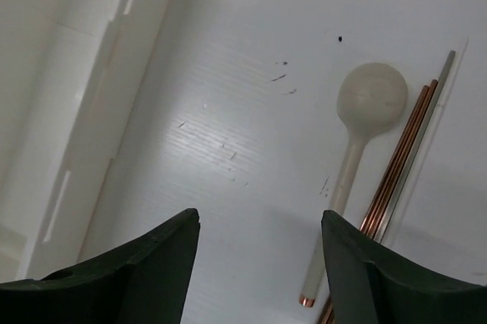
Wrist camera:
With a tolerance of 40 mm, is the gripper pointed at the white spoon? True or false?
False
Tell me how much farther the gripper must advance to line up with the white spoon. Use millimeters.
94 mm
